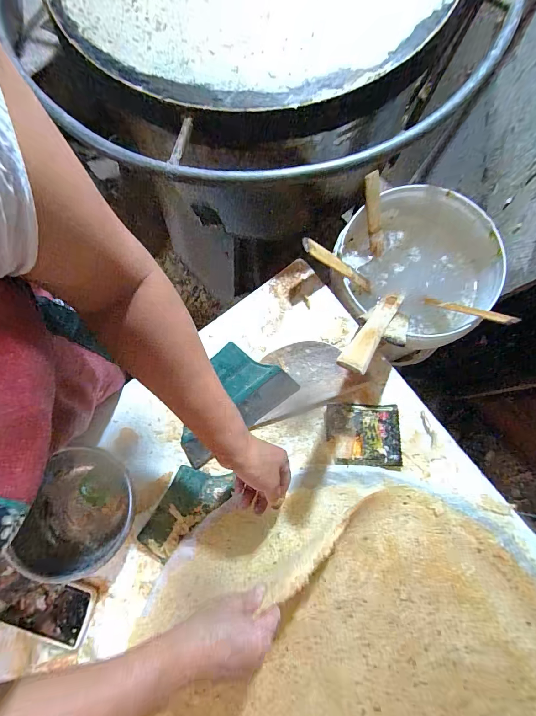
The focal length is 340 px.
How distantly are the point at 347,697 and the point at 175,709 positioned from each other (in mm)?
224

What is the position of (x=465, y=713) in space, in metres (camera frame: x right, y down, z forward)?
(0.253, 0.454, 0.435)

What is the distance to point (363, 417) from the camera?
1.733 feet

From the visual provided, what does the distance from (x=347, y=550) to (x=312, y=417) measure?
190 millimetres

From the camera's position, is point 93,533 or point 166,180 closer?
point 93,533

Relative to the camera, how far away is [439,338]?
22.35 inches

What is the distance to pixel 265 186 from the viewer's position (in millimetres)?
643

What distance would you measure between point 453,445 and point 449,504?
89 millimetres

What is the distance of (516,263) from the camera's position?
2.176ft

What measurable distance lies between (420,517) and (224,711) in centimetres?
36.0

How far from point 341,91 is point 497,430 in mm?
1103

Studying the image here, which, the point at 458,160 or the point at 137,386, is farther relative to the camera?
the point at 458,160

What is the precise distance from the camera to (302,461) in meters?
0.521

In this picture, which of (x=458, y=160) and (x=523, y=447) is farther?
(x=523, y=447)

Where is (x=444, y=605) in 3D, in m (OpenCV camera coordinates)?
(0.239, 0.333, 0.458)

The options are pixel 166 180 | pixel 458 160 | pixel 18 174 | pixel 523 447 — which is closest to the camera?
pixel 18 174

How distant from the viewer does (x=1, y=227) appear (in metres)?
0.157

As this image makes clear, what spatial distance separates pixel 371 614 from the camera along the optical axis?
45.9 cm

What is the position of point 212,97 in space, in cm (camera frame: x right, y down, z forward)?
(-7.5, -34.8, 45.5)

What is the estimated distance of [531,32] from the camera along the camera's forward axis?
27.03 inches

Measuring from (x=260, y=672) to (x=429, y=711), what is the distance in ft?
0.722

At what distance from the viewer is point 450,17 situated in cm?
46.1

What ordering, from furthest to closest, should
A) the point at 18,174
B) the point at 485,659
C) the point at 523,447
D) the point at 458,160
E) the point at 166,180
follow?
the point at 523,447, the point at 458,160, the point at 166,180, the point at 485,659, the point at 18,174
